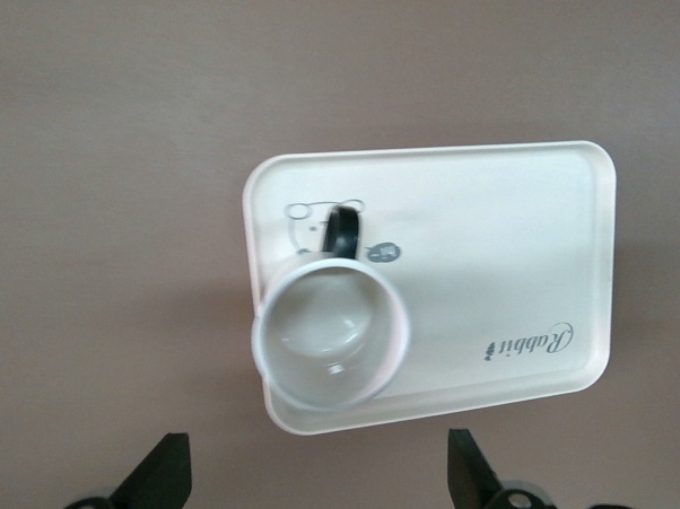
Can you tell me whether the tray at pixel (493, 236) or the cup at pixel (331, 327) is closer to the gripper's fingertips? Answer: The cup.
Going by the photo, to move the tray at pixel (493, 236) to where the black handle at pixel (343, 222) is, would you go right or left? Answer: Left.
